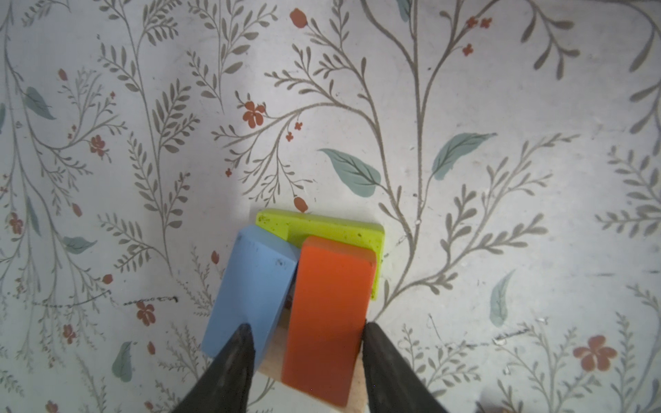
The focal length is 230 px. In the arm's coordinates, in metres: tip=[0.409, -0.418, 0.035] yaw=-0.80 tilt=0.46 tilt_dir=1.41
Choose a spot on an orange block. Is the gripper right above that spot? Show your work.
Orange block: pixel (328, 315)
Going straight down, the gripper lands at: (309, 338)
Gap right in the image ≈ 0.008 m
Gap up in the image ≈ 0.011 m
Image right, in the arm's axes = (cos(yaw), sin(yaw)) = (cos(-0.80), sin(-0.80)) = (0.697, -0.717)
Image up, in the arm's axes = (-sin(yaw), cos(yaw)) = (0.717, 0.697)
Move = gap right * image right + gap up * image up = 0.008 * (0.697, -0.717) + 0.011 * (0.717, 0.697) = (0.013, 0.002) m
New position = tip + move = (0.409, -0.418) + (0.013, 0.002) = (0.422, -0.416) m
Distance to move = sqrt(0.013^2 + 0.002^2) = 0.013 m
Lined up (within 0.02 m)? 0.013 < 0.02, so yes
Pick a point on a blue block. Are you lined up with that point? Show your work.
Blue block: pixel (253, 286)
Going straight down, the gripper lands at: (309, 338)
Gap right in the image ≈ -0.024 m
Gap up in the image ≈ 0.019 m
Image right, in the arm's axes = (cos(yaw), sin(yaw)) = (cos(-0.80), sin(-0.80)) = (0.697, -0.717)
Image up, in the arm's axes = (-sin(yaw), cos(yaw)) = (0.717, 0.697)
Move = gap right * image right + gap up * image up = -0.024 * (0.697, -0.717) + 0.019 * (0.717, 0.697) = (-0.003, 0.030) m
New position = tip + move = (0.409, -0.418) + (-0.003, 0.030) = (0.406, -0.388) m
Distance to move = sqrt((-0.003)^2 + 0.030^2) = 0.030 m
Lined up (within 0.02 m)? 0.030 >= 0.02, so no
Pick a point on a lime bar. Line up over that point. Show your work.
Lime bar: pixel (339, 229)
Going straight down, the gripper lands at: (309, 338)
Gap right in the image ≈ 0.009 m
Gap up in the image ≈ 0.040 m
Image right, in the arm's axes = (cos(yaw), sin(yaw)) = (cos(-0.80), sin(-0.80)) = (0.697, -0.717)
Image up, in the arm's axes = (-sin(yaw), cos(yaw)) = (0.717, 0.697)
Move = gap right * image right + gap up * image up = 0.009 * (0.697, -0.717) + 0.040 * (0.717, 0.697) = (0.035, 0.021) m
New position = tip + move = (0.409, -0.418) + (0.035, 0.021) = (0.444, -0.397) m
Distance to move = sqrt(0.035^2 + 0.021^2) = 0.041 m
Lined up before moving (within 0.02 m)? 0.041 >= 0.02, so no
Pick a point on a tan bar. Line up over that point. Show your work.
Tan bar: pixel (273, 365)
Going straight down, the gripper lands at: (309, 338)
Gap right in the image ≈ -0.024 m
Gap up in the image ≈ -0.027 m
Image right, in the arm's axes = (cos(yaw), sin(yaw)) = (cos(-0.80), sin(-0.80)) = (0.697, -0.717)
Image up, in the arm's axes = (-sin(yaw), cos(yaw)) = (0.717, 0.697)
Move = gap right * image right + gap up * image up = -0.024 * (0.697, -0.717) + (-0.027) * (0.717, 0.697) = (-0.036, -0.002) m
New position = tip + move = (0.409, -0.418) + (-0.036, -0.002) = (0.373, -0.420) m
Distance to move = sqrt((-0.036)^2 + (-0.002)^2) = 0.036 m
Lined up before moving (within 0.02 m)? 0.036 >= 0.02, so no
